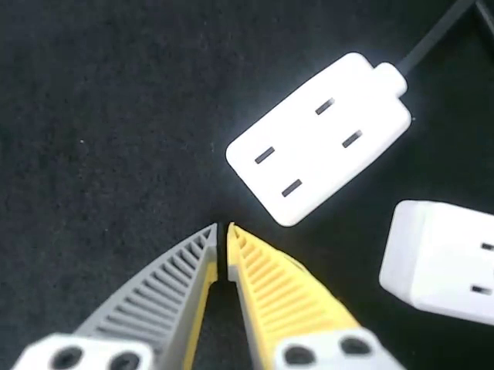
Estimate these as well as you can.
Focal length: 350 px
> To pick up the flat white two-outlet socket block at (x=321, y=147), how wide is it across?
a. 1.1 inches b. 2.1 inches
a
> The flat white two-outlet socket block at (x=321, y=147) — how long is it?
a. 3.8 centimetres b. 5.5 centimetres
b
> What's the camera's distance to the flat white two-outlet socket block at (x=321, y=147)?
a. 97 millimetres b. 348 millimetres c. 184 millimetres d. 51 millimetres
a
